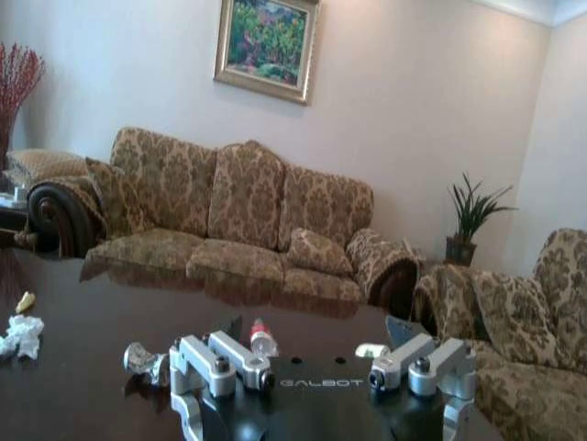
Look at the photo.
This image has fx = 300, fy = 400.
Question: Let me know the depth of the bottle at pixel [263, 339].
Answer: Close to 0.887 meters.

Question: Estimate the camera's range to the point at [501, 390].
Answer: It's 1.239 meters away.

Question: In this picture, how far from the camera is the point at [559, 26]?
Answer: 2.794 meters.

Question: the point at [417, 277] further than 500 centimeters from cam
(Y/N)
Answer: N.

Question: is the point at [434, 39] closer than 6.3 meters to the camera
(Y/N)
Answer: Y.

